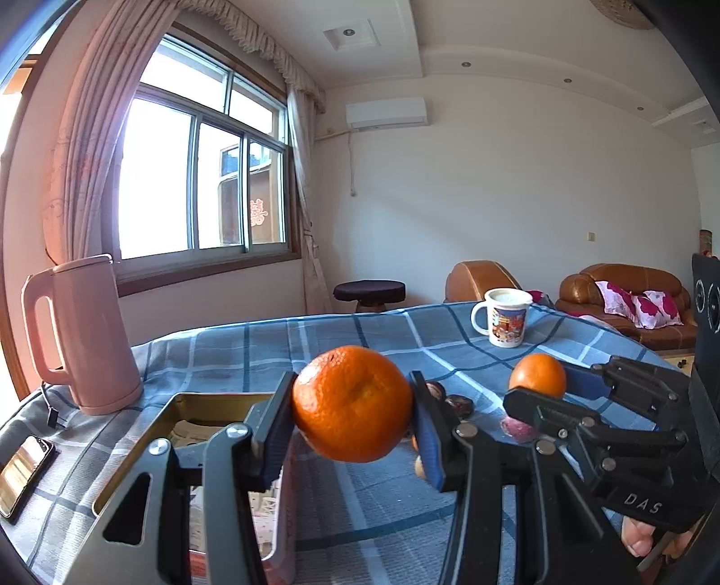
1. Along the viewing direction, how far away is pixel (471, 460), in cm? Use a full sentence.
The estimated depth of pixel (471, 460) from the camera is 6.2cm.
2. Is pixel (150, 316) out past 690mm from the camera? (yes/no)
yes
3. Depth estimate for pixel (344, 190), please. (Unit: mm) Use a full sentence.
Pixel (344, 190) appears at a camera distance of 2555mm.
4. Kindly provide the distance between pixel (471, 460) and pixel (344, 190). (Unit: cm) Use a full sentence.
distance from pixel (471, 460) to pixel (344, 190) is roughly 277.3cm
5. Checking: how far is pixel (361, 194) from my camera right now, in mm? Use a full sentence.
From the viewpoint of this photo, pixel (361, 194) is 2521mm away.
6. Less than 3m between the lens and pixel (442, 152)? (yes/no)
yes
